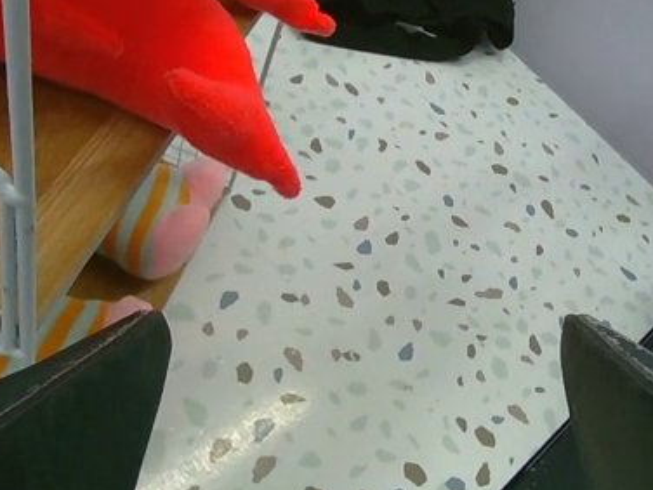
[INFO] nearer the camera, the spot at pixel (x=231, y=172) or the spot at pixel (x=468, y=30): spot at pixel (x=231, y=172)
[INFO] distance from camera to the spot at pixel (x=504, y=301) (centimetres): 61.1
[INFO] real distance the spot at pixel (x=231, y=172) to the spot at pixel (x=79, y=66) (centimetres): 37.4
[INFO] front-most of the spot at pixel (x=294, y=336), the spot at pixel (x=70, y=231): spot at pixel (x=70, y=231)
